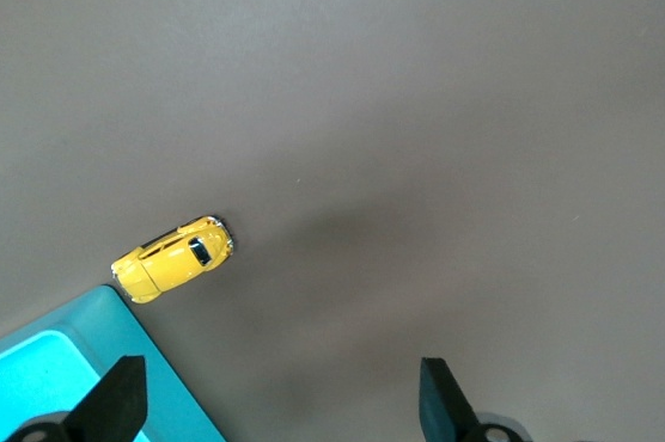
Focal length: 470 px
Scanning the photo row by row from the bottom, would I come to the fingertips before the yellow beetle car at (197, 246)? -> Yes.
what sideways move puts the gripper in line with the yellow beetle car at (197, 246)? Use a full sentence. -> The left/right displacement of the yellow beetle car at (197, 246) relative to the tool tip is 9.0cm left.
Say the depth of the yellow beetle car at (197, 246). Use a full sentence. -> The camera is separated from the yellow beetle car at (197, 246) by 39.6cm.
